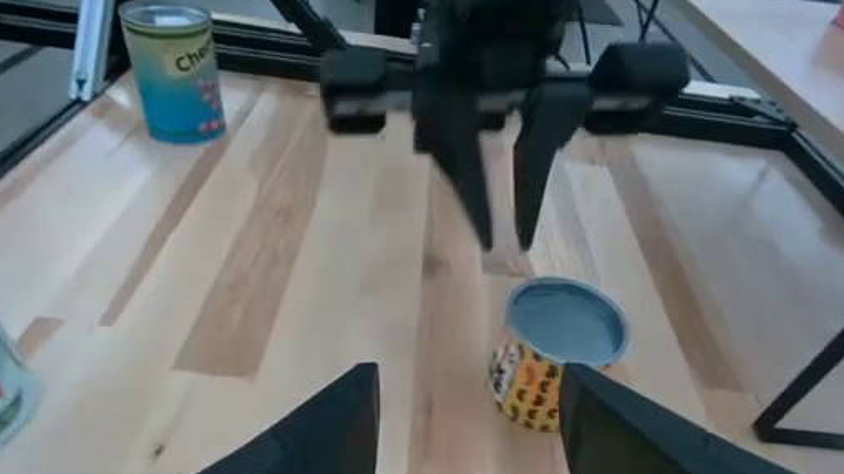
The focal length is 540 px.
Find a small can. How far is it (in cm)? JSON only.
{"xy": [164, 27], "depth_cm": 40.2}
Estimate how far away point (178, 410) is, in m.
0.28
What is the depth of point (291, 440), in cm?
7.0
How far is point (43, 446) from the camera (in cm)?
25.6
